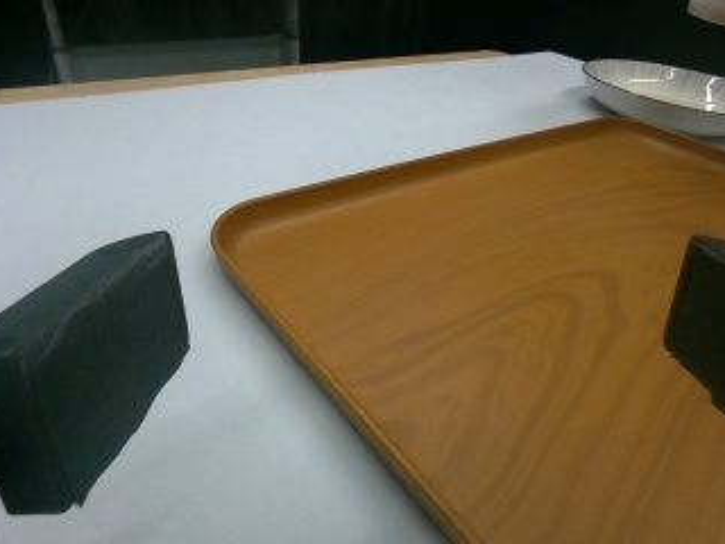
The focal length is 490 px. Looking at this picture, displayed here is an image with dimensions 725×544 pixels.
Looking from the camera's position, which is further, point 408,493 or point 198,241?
point 198,241

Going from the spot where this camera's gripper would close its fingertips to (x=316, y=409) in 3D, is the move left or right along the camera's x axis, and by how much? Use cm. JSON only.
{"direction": "left", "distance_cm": 2.6}

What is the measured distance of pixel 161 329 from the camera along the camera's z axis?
0.08 m

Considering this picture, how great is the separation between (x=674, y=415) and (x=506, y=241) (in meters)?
0.11

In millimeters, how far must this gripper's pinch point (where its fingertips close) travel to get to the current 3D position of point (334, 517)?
75

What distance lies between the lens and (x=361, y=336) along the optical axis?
7.24 inches

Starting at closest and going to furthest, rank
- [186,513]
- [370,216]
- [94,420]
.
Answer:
1. [94,420]
2. [186,513]
3. [370,216]

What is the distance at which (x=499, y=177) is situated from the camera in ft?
1.02

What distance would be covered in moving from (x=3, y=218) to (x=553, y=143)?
34.2cm

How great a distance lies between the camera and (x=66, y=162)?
0.29 m

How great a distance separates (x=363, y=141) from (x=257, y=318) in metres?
0.20

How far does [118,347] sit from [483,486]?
0.11 metres

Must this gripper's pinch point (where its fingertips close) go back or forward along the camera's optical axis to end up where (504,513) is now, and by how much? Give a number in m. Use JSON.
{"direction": "forward", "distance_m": 0.024}

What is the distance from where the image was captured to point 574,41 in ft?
3.11

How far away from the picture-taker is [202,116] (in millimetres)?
362

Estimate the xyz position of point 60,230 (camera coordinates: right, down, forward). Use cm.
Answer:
(-13.6, -1.9, 23.0)

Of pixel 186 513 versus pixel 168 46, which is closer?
pixel 186 513

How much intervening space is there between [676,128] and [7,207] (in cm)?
47.1

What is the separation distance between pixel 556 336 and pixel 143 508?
5.93 inches

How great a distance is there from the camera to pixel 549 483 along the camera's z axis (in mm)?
139

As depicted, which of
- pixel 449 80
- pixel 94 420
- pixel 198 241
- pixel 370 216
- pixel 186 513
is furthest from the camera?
pixel 449 80

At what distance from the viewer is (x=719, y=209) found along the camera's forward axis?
29.7cm

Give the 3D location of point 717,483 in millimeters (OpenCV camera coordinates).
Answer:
(107, 64, 141)

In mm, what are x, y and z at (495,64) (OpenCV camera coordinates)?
(160, -250, 582)

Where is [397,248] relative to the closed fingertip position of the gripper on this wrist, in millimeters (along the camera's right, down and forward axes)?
(5, -7, 128)

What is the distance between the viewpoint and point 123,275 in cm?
6.8

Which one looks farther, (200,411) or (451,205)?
(451,205)
